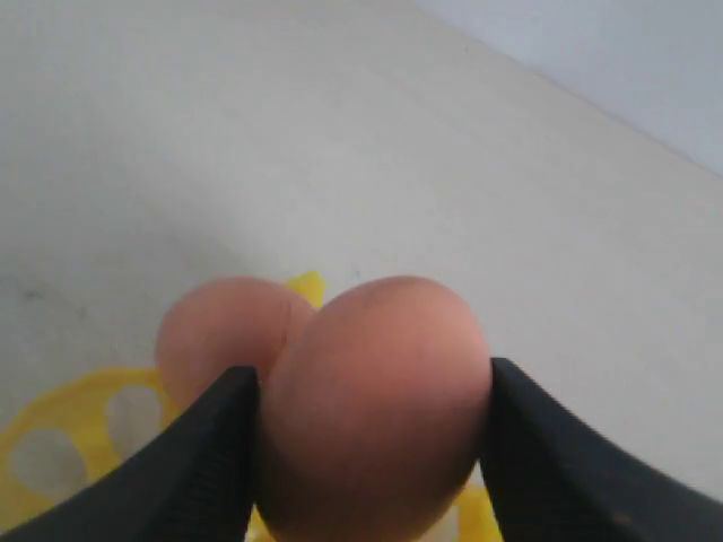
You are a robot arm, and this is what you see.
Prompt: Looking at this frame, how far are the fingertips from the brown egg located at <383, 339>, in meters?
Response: approximately 0.029 m

